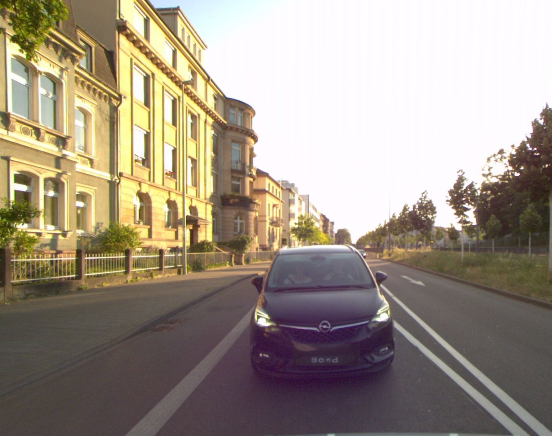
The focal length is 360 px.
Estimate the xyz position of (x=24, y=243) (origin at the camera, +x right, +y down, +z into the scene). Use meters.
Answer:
(-7.35, 0.85, 12.18)

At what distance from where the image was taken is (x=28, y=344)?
6.91m

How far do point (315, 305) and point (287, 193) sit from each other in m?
72.6

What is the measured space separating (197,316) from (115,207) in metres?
13.4

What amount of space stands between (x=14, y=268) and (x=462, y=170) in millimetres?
21420

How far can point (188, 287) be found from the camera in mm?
14880

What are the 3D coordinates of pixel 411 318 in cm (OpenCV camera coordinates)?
(317, 232, 786)

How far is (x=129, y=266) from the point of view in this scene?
15469 mm

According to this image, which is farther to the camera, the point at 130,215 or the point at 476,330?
the point at 130,215

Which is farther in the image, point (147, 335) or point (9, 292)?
point (9, 292)

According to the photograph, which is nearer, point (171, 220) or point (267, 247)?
point (171, 220)

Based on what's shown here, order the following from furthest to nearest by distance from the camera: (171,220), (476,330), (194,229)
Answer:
(194,229), (171,220), (476,330)

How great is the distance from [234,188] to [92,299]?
3267 centimetres

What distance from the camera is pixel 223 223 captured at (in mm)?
37052

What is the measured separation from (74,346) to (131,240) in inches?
547

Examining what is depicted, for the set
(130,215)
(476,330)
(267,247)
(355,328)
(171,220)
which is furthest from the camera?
(267,247)

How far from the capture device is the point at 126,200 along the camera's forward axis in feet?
72.4

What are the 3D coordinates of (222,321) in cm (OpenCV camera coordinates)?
(-122, 250, 885)

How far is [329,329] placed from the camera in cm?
371

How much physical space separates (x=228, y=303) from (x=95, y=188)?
37.8ft

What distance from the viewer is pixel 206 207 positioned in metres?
33.2

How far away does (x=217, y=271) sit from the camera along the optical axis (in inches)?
913

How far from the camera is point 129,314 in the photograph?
942cm
